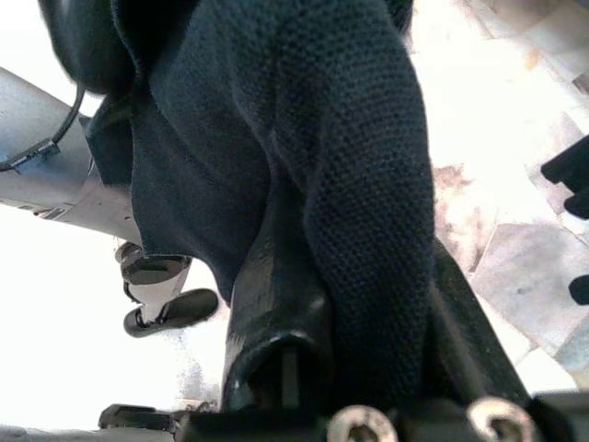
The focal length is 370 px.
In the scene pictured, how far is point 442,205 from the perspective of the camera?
0.77 metres

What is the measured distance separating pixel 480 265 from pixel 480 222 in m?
0.09

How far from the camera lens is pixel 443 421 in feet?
0.20

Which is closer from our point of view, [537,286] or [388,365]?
[388,365]

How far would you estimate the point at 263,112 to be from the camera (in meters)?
0.06

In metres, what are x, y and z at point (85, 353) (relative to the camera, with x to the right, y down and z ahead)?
(-0.388, 0.260, 0.684)

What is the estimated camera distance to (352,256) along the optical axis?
0.185 ft

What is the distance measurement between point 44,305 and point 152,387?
270 millimetres

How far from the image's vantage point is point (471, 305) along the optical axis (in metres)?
0.06

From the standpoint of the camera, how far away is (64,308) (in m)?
0.72

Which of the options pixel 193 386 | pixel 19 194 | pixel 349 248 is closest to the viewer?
pixel 349 248

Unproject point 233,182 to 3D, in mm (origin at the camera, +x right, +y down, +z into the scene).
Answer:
(-16, -8, 99)

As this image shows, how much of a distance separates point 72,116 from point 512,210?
0.80m

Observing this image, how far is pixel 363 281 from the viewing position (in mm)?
57

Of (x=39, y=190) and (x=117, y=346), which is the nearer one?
(x=39, y=190)

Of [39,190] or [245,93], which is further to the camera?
[39,190]

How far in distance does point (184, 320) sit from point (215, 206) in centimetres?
63.0

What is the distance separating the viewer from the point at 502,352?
0.06 metres

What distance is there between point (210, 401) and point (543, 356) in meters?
0.66

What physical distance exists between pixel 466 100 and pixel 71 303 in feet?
3.13

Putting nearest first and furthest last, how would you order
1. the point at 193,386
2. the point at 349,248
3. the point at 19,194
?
1. the point at 349,248
2. the point at 19,194
3. the point at 193,386

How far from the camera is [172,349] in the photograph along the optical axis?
27.38 inches

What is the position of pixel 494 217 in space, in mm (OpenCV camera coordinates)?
(412, 10, 762)
